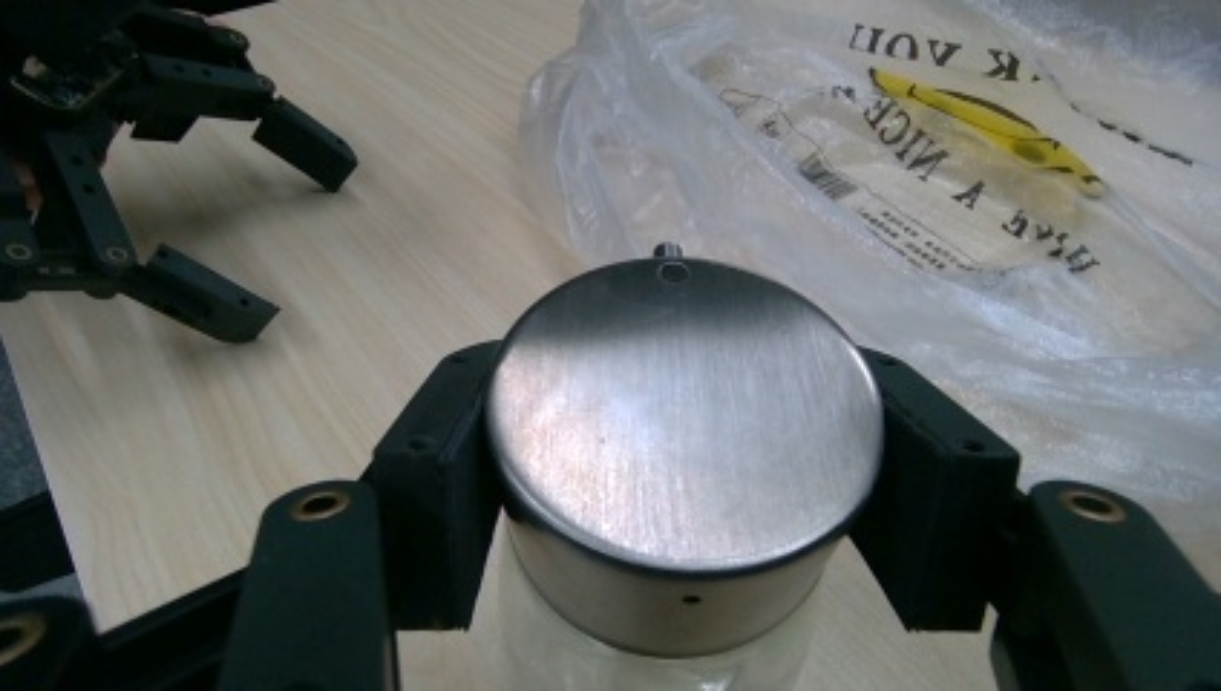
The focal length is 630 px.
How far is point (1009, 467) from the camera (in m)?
0.07
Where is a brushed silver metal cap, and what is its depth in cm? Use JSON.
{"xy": [683, 407], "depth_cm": 7.4}
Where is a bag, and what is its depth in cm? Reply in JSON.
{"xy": [940, 156], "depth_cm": 30.9}
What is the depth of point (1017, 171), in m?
0.30
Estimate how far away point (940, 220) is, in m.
0.29
